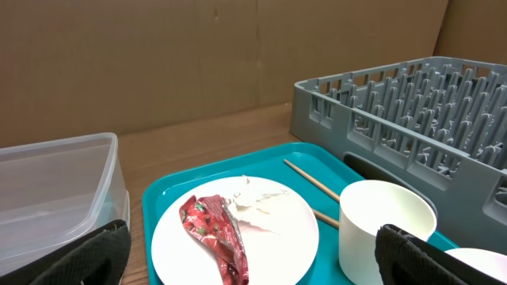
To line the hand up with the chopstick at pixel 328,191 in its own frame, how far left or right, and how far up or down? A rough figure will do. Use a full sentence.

It's 11 centimetres to the right and 15 centimetres down in the gripper's frame.

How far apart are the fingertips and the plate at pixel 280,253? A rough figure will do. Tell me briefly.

The plate at pixel 280,253 is 21 centimetres away.

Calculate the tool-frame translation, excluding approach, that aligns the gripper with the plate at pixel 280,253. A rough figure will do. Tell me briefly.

You'd move 3 centimetres to the right and 16 centimetres down.

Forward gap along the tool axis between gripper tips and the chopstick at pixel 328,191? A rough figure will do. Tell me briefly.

About 23 centimetres.

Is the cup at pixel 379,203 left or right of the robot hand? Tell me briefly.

I'd say right.

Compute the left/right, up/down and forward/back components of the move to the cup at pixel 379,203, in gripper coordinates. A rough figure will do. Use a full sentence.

You'd move 13 centimetres to the right, 10 centimetres down and 14 centimetres forward.

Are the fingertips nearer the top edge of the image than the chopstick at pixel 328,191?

No.

